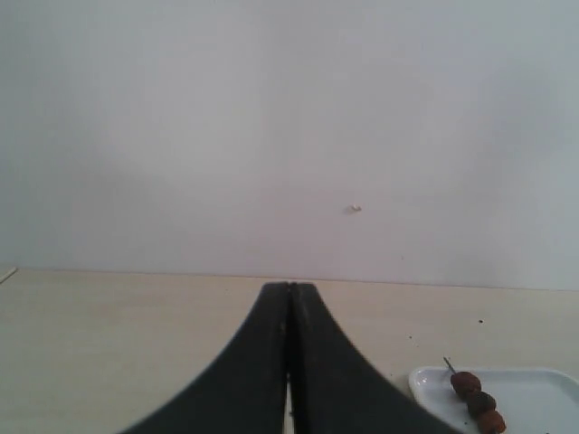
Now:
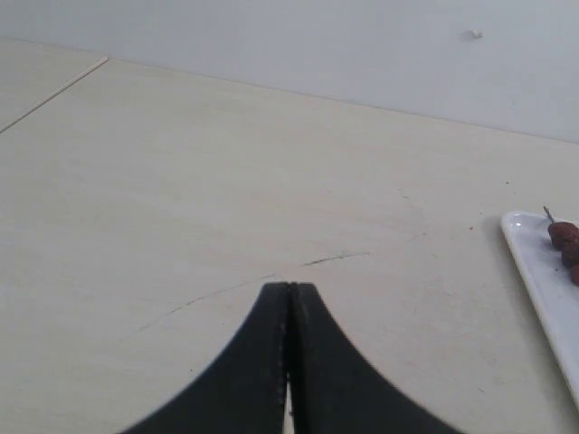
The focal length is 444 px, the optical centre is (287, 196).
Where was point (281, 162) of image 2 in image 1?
[195, 352]
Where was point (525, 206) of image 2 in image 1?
[429, 359]
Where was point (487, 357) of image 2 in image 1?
out of view
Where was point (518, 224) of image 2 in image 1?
[424, 381]
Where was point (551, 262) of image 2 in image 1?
[459, 416]
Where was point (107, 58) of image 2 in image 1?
[16, 268]
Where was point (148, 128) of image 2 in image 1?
[55, 339]
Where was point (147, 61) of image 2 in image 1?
[58, 266]
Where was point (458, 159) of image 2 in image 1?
[364, 320]
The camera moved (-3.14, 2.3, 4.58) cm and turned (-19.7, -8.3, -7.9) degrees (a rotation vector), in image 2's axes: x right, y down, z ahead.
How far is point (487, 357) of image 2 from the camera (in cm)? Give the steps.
In image 1: out of view, so can't triangulate
Depth ≈ 32.6 cm
